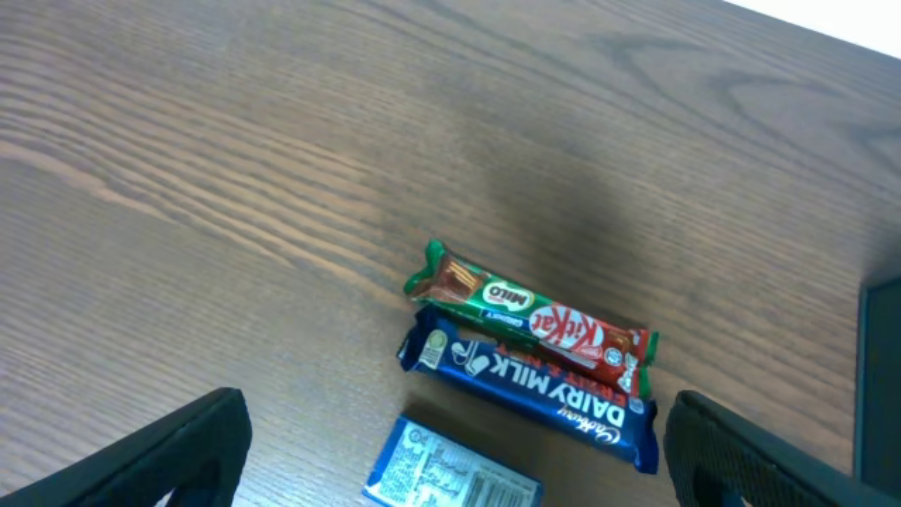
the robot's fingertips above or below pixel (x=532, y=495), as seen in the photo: above
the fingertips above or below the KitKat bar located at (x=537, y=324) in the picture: below
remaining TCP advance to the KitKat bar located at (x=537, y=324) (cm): 13.0
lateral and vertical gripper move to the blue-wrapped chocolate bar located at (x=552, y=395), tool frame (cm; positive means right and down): 5.1, 9.5
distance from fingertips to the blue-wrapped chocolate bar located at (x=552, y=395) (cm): 15.2
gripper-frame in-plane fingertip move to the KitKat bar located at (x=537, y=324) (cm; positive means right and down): 4.4, 6.8
